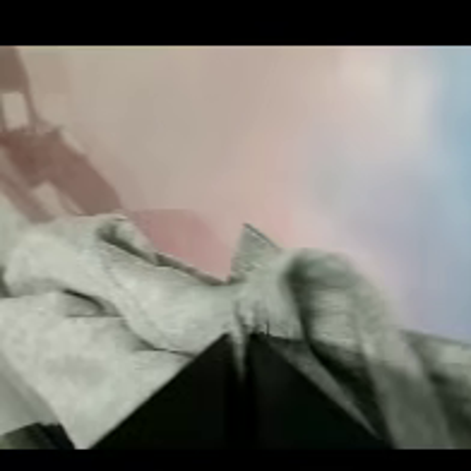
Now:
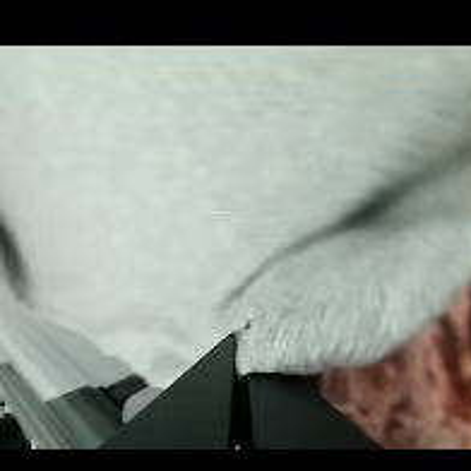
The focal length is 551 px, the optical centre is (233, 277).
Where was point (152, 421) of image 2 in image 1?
on the gripper
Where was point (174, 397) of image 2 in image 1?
on the gripper
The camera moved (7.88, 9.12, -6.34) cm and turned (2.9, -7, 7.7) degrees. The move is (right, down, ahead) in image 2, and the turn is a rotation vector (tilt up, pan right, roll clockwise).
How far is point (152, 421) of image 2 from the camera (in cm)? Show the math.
Same point in image 1: it moves with the camera, so can't triangulate
Estimated depth ~ 11.2 cm
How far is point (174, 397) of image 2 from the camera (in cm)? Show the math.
Same point in image 1: it moves with the camera, so can't triangulate
Estimated depth ~ 12.3 cm
